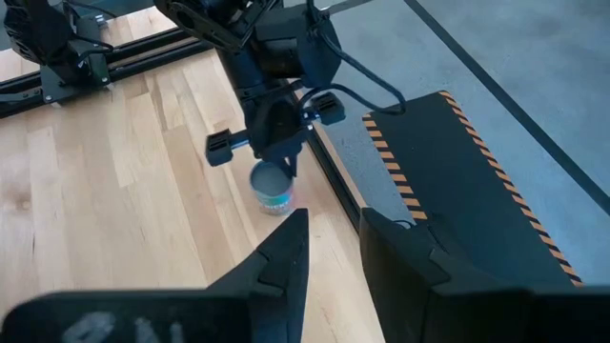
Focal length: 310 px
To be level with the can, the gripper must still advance 12 in.
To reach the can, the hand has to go left.
